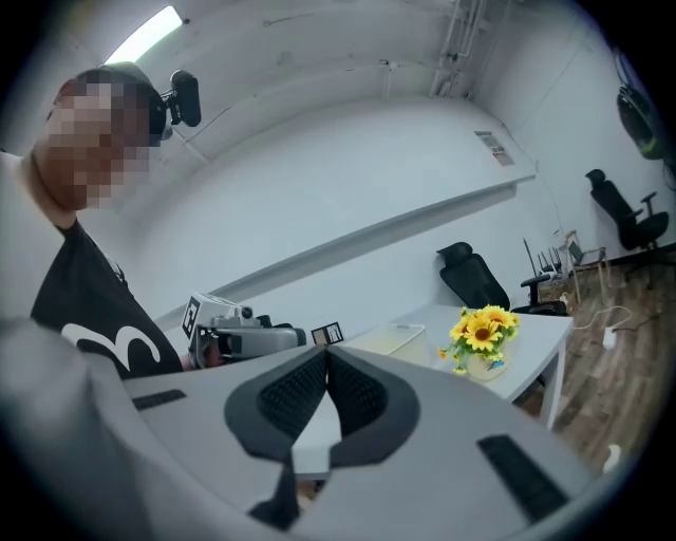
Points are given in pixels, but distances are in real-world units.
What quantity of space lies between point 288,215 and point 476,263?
1.545 meters

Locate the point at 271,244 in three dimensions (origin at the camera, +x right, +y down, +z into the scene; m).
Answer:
(-0.469, -0.195, 1.170)

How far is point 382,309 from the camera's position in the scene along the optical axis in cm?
117.4

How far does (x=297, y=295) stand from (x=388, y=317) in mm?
729

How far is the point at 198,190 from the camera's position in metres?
1.350

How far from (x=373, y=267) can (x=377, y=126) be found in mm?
1430

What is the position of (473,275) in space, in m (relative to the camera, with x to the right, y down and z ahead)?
(1.060, 0.039, 0.981)

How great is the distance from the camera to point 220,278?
1175 mm

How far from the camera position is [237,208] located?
1252 mm

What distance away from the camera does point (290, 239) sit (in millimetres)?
1159

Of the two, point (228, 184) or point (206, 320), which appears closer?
point (206, 320)

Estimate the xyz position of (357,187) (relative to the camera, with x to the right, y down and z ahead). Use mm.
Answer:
(190, -650, 1168)

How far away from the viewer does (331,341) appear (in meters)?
1.150

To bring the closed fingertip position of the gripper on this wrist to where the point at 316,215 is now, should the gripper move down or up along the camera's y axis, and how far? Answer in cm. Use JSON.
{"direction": "up", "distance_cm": 46.9}

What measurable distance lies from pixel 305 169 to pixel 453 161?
4.563ft

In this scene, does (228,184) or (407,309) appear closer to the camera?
(407,309)

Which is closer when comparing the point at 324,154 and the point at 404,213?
the point at 404,213

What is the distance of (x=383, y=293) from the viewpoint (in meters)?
1.187

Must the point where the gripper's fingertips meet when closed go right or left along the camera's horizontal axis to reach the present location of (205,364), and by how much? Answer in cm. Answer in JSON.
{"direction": "left", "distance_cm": 15.0}

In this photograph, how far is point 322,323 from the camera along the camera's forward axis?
1.196 meters

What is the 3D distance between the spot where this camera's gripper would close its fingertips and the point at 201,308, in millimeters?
179

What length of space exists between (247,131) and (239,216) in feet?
3.513

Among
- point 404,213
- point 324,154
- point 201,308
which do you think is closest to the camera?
point 201,308

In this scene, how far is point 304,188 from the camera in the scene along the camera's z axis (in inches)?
47.63

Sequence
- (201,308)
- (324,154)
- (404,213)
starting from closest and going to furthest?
(201,308), (404,213), (324,154)

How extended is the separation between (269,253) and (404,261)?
1.041 m

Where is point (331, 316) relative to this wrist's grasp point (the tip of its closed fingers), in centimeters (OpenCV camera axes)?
(-1.1, 30.3, 109.2)
